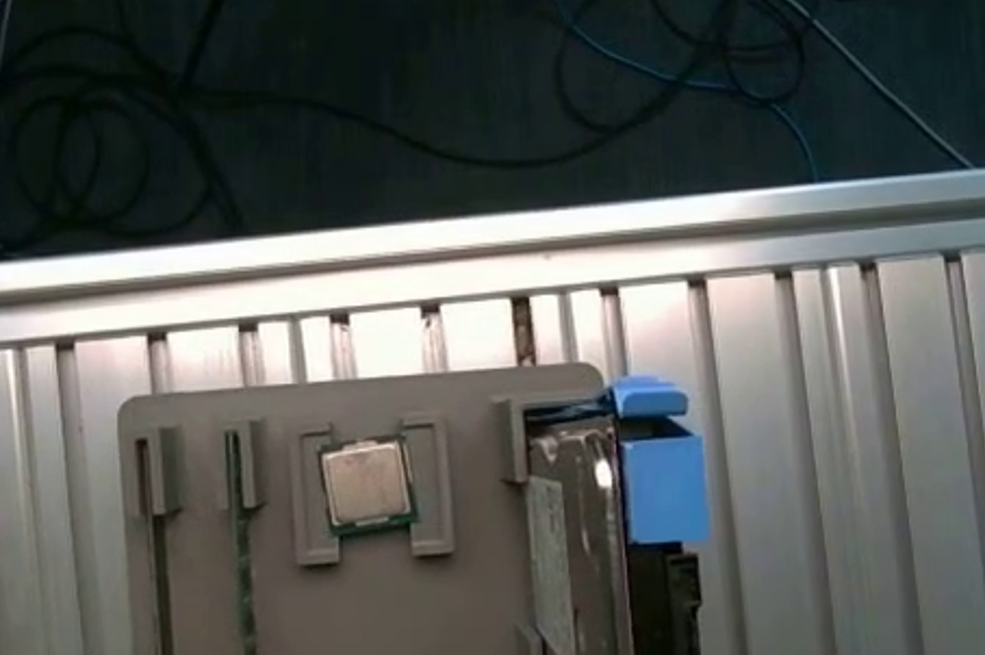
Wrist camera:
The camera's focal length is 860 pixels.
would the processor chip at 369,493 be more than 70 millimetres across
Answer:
no
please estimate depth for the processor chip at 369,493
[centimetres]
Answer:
The processor chip at 369,493 has a depth from the camera of 35.3 centimetres.
